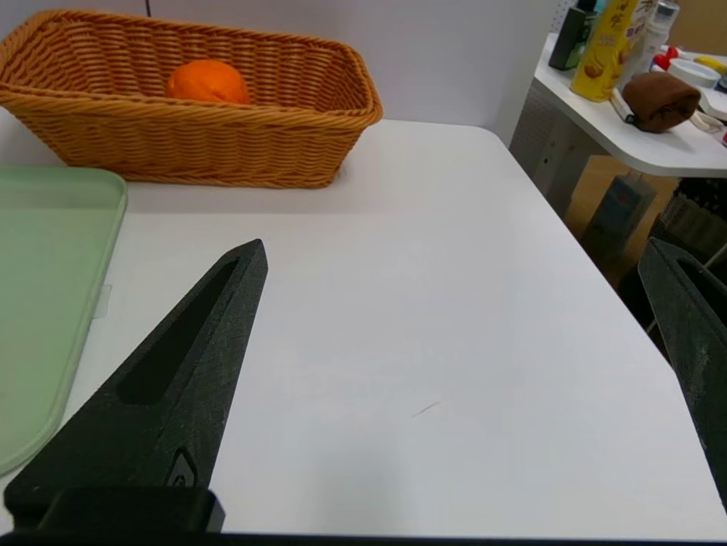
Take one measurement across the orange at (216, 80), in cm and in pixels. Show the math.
Real size ≈ 6.1 cm
Opposite edges: (170, 76), (245, 83)
Apparent size = √((245 − 170)² + (83 − 76)²) = 75 px
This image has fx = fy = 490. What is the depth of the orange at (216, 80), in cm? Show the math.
Depth = focal length × real size / apparent size = 490 × 6.1 / 75 = 39.9 cm
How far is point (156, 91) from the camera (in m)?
0.500
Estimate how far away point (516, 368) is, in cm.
34.1
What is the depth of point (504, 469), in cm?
28.2
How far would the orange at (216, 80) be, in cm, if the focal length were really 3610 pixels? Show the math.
Depth = focal length × real size / apparent size = 3610 × 6.1 / 75 = 293.6 cm
